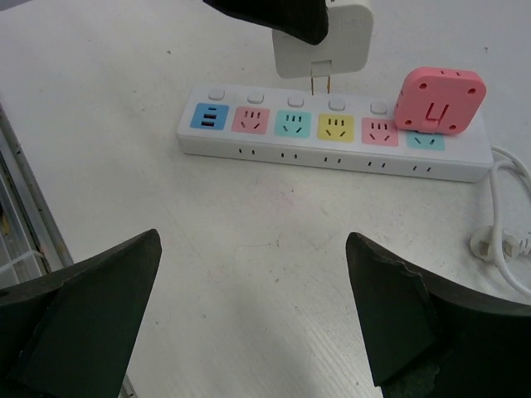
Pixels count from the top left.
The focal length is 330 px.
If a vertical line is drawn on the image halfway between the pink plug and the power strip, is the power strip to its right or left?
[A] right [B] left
B
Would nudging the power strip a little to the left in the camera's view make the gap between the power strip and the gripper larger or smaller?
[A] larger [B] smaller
B
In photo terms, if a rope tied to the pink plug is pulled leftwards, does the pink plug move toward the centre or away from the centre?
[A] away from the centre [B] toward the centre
B
